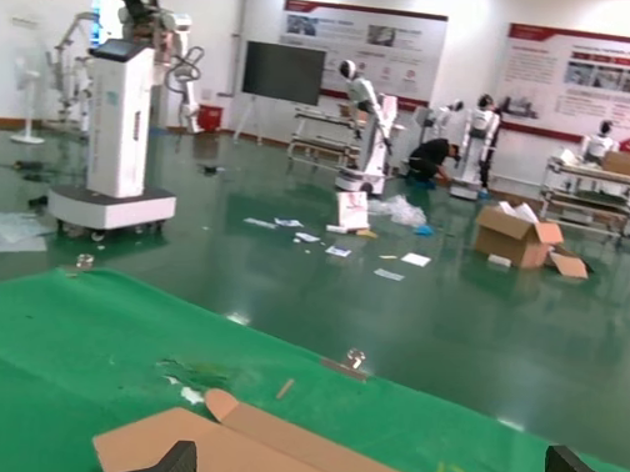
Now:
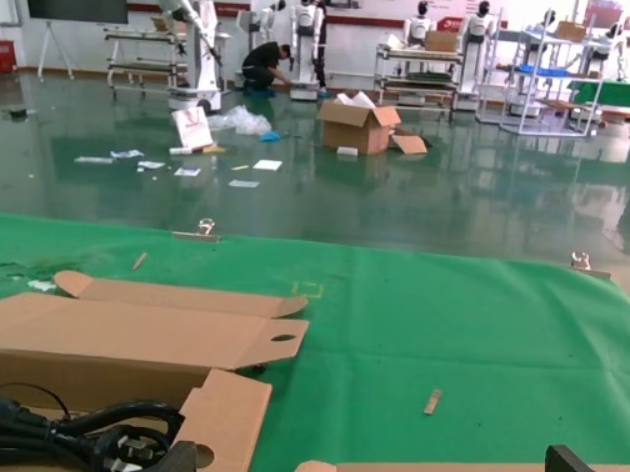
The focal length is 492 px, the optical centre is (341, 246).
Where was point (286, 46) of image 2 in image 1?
[456, 145]
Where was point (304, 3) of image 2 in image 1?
[481, 107]
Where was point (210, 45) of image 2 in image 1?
[385, 136]
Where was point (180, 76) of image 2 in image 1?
[351, 158]
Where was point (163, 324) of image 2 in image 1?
out of view
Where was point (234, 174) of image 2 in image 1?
[381, 262]
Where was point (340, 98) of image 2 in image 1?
[502, 206]
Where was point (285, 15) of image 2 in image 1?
[461, 116]
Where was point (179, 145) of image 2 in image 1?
[336, 223]
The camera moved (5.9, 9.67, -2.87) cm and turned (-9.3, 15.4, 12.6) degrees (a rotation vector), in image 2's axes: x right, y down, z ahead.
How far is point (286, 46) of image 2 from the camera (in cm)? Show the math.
In image 1: (456, 145)
Lens distortion: small
Without the rotation = (456, 145) rotated by (9.3, -15.4, -12.6) degrees = (290, 52)
Parallax in y = 52 - 46 = 6 px, too small to triangulate
Depth ≈ 609.7 cm
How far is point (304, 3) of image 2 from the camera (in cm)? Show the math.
In image 1: (481, 107)
Lens distortion: small
Without the rotation = (481, 107) rotated by (9.3, -15.4, -12.6) degrees = (307, 8)
Parallax in y = 8 - 3 = 5 px, too small to triangulate
Depth ≈ 601.9 cm
